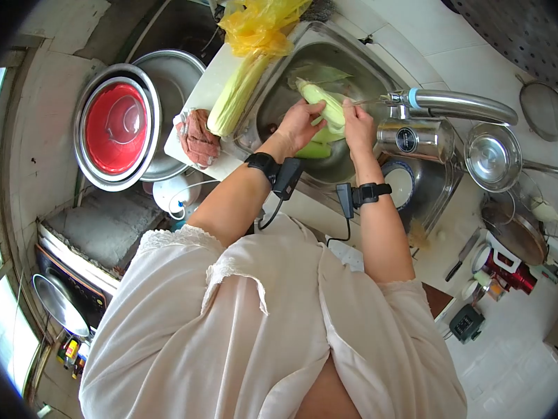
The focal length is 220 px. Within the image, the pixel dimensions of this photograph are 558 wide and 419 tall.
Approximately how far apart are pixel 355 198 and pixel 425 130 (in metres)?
0.200

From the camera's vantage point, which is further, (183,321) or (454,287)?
(454,287)

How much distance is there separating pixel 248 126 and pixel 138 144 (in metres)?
0.507

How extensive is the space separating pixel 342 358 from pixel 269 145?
346mm

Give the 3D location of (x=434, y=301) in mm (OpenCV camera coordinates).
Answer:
(854, 514, 879)

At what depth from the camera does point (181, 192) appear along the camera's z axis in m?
0.927

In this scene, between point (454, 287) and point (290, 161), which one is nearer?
point (290, 161)

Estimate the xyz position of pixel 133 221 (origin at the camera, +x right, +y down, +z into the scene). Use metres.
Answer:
(-0.725, 0.061, 0.885)

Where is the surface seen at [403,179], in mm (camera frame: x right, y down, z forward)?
(431, -106, 652)

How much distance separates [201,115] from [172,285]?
332 mm

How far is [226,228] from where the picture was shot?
0.992 ft

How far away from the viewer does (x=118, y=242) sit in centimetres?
71.7

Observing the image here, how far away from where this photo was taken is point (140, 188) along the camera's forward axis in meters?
1.131

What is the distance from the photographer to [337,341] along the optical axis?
15.8cm

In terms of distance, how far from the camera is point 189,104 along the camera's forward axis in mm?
395

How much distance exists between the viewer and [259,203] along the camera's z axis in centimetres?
35.5

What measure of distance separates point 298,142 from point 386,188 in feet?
0.634

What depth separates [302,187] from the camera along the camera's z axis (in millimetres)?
513

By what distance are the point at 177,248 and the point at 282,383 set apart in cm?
18.6

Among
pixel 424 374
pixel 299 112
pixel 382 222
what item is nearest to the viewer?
pixel 424 374

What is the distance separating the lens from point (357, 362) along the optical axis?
0.460 feet

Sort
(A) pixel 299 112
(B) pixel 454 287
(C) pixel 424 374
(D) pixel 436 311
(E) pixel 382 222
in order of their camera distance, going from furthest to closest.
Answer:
(D) pixel 436 311
(B) pixel 454 287
(A) pixel 299 112
(E) pixel 382 222
(C) pixel 424 374

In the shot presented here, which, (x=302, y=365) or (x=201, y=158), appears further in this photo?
(x=201, y=158)
